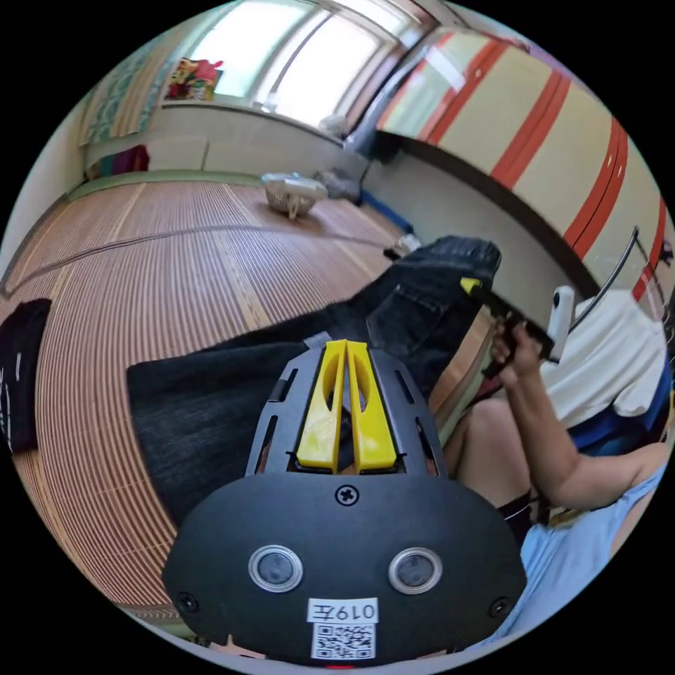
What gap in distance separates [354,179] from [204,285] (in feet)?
8.394

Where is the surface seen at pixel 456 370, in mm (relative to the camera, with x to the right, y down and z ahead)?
(436, 112, 673)

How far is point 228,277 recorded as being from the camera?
1.468ft

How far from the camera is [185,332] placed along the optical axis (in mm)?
310

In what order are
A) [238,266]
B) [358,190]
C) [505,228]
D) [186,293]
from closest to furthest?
1. [186,293]
2. [238,266]
3. [505,228]
4. [358,190]

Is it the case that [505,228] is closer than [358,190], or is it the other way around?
[505,228]

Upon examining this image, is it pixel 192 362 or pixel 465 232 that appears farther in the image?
pixel 465 232

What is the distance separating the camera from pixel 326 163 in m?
1.661

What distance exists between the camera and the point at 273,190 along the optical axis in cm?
81.3

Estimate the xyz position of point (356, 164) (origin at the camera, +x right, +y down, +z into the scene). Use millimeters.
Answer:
(168, -2159, 1835)

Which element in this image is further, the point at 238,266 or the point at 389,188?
the point at 389,188

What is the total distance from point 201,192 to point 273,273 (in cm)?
86.4

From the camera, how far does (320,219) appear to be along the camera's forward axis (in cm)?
107.3

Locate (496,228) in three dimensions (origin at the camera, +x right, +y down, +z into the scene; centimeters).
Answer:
(151.1, -110.4, 138.9)

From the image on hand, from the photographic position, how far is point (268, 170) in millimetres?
1402

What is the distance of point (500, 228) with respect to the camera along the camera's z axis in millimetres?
1356

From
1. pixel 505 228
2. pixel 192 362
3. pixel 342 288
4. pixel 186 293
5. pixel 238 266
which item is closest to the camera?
pixel 192 362

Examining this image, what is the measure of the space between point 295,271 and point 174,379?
1.573ft

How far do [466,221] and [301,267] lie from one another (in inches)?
76.86

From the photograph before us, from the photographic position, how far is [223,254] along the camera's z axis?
19.30 inches

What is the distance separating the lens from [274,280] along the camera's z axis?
0.516 meters

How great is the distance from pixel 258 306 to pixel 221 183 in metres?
1.269

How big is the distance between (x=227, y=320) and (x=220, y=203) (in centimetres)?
78.6
